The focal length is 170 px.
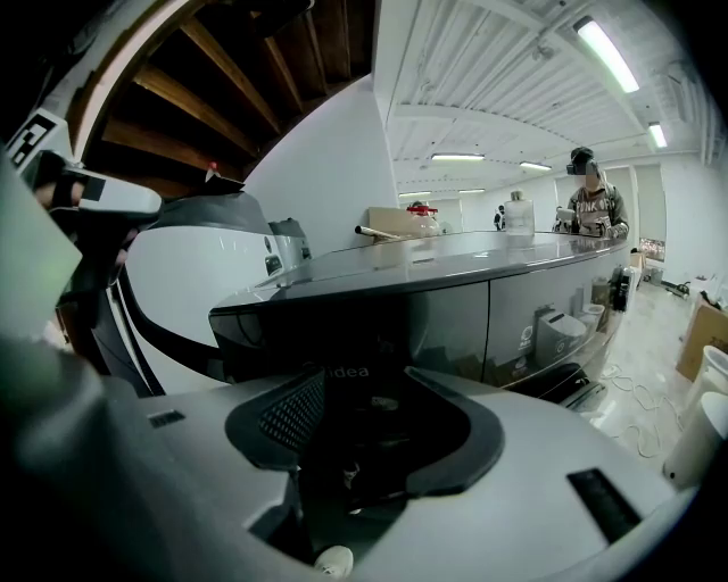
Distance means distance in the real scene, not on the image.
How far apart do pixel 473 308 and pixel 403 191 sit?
6011mm

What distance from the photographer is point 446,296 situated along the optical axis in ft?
0.272

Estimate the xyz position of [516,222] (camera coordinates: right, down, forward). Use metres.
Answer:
(0.316, -0.131, 0.273)

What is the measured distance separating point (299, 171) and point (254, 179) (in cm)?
41.6

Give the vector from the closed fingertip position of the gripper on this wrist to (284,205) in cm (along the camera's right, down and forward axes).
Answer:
(-67.6, -74.1, 121.0)

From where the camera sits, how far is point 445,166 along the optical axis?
3573 millimetres

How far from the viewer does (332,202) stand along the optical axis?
53.90 inches

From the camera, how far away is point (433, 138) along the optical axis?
94.40 inches

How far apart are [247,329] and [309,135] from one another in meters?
1.738

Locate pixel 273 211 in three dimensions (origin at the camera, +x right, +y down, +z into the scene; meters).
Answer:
(-0.788, -0.635, 1.318)

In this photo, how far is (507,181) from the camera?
3885 mm

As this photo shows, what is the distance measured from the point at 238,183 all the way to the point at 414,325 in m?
0.604

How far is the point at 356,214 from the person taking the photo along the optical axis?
1422mm

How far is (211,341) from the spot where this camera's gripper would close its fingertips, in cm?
32.9

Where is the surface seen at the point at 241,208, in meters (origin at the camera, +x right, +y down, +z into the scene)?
(-0.311, -0.195, 0.359)

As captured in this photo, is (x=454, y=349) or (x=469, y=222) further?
(x=469, y=222)

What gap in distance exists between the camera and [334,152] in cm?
124.4

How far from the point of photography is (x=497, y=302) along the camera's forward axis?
82mm

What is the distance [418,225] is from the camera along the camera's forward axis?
0.899 m

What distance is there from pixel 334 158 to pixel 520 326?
1653 millimetres

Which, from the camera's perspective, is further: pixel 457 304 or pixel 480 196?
pixel 480 196

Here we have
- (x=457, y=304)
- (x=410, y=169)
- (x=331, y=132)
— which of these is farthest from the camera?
(x=410, y=169)

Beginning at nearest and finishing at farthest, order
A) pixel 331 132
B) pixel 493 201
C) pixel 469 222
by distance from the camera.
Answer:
1. pixel 331 132
2. pixel 493 201
3. pixel 469 222

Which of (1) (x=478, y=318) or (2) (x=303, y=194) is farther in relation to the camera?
(2) (x=303, y=194)

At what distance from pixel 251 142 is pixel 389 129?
214.6 cm

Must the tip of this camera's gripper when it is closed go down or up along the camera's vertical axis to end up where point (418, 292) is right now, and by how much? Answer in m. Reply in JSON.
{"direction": "up", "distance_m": 0.049}

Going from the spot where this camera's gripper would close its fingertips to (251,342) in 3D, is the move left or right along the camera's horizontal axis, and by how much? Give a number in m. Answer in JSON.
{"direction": "left", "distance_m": 0.065}
